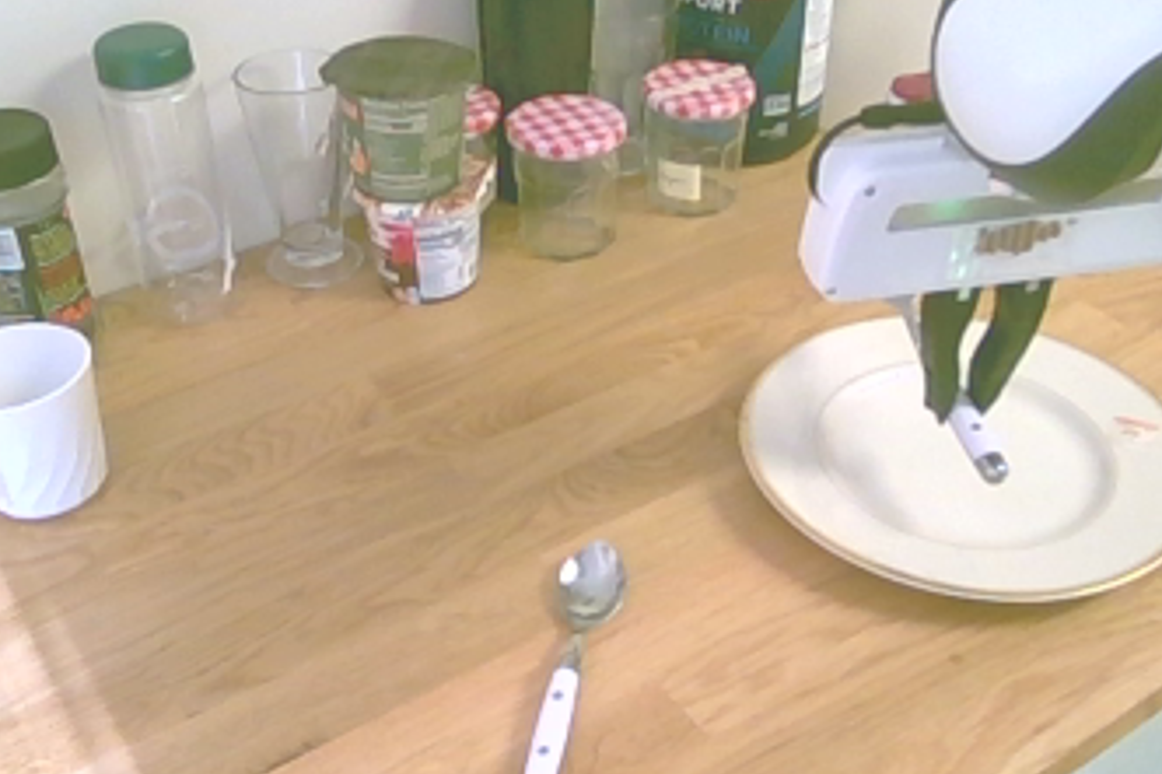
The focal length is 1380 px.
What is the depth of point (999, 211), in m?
0.645
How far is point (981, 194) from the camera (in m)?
0.636
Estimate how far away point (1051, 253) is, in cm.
66.3
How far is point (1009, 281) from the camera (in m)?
0.684
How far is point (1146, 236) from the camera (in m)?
0.666
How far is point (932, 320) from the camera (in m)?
0.707
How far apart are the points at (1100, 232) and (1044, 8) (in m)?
0.240
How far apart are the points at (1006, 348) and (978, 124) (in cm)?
24.5
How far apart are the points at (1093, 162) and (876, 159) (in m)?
0.164
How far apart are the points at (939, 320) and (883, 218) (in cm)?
8.8
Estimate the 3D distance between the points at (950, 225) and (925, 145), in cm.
4.1
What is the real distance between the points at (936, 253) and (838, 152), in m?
0.073
